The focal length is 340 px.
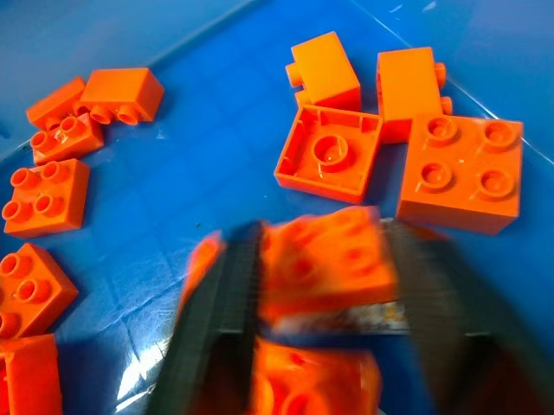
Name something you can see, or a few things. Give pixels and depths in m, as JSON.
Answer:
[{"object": "orange block", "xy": [325, 259], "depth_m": 0.101}, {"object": "thin silver-grey battery", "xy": [381, 319], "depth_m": 0.103}]

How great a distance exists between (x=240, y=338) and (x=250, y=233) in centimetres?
4.0

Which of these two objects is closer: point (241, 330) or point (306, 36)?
point (241, 330)

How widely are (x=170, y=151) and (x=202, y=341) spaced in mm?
110

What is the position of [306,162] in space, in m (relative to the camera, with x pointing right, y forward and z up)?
(0.013, 0.130, 0.017)

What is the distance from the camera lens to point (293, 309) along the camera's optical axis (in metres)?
0.099

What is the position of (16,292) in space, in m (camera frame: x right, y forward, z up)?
(-0.098, 0.128, -0.033)

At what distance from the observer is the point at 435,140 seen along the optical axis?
106mm

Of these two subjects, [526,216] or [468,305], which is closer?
[468,305]

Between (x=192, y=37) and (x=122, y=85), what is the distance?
0.050 m

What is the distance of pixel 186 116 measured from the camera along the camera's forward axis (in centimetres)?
16.3

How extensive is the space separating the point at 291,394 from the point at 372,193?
7.3 cm

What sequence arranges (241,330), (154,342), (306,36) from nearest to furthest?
(241,330) < (154,342) < (306,36)

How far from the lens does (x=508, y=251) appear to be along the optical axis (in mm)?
108

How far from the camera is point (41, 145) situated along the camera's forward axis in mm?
157

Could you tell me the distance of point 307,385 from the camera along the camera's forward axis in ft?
0.297

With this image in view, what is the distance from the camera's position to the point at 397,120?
0.395ft

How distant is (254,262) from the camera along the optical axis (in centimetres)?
8.7
